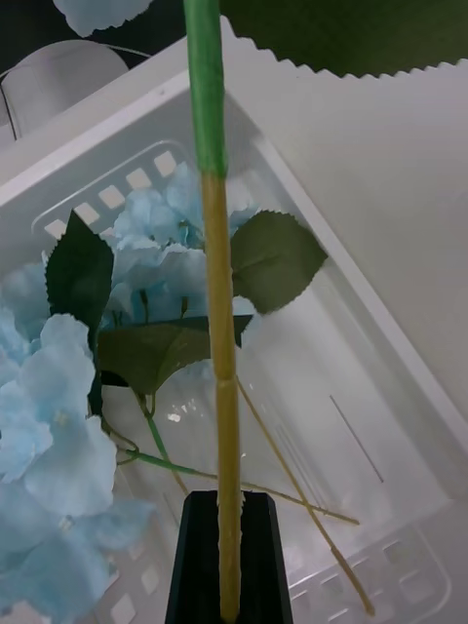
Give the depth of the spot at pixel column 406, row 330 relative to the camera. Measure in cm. That's 31.9 centimeters.
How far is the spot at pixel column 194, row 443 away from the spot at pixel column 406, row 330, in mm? About 202 millimeters apart.
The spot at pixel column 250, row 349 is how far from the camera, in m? 0.333 meters, roughly.
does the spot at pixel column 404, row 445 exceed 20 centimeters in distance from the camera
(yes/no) Yes
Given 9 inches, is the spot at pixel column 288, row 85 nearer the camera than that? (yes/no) No
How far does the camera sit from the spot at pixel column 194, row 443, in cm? Roughly 32.4 centimeters.
